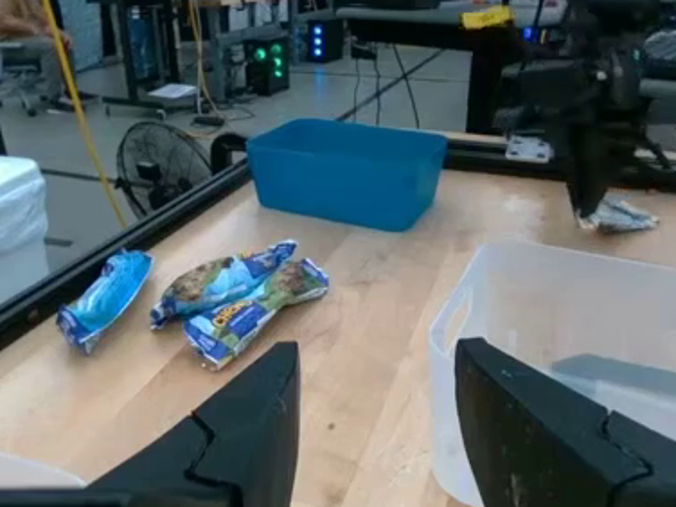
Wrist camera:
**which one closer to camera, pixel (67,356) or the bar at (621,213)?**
Pixel (67,356) is nearer the lens.

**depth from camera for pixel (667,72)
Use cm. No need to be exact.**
90 centimetres from the camera.

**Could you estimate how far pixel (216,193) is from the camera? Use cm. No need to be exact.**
The depth is 63 centimetres.

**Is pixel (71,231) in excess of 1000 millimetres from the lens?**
yes

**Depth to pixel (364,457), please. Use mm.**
Approximately 307 millimetres.

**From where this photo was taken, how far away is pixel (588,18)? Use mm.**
474 millimetres or so.

